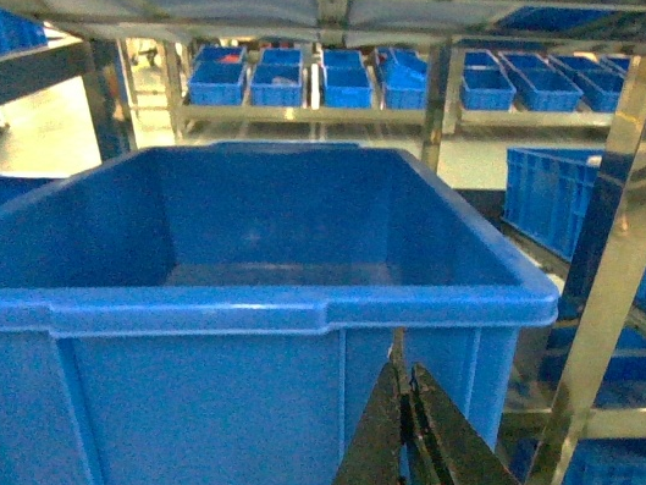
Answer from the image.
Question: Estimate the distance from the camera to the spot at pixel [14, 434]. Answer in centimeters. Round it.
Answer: about 26 cm

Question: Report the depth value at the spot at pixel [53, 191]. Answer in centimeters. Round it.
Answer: about 43 cm

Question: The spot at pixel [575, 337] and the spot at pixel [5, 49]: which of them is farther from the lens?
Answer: the spot at pixel [5, 49]

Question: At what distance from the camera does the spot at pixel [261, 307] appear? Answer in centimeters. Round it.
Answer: about 22 cm

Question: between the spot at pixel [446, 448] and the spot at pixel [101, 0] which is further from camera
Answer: the spot at pixel [101, 0]

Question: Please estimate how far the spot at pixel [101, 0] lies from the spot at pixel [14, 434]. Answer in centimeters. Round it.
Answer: about 53 cm

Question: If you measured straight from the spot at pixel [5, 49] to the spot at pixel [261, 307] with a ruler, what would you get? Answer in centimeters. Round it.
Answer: about 83 cm

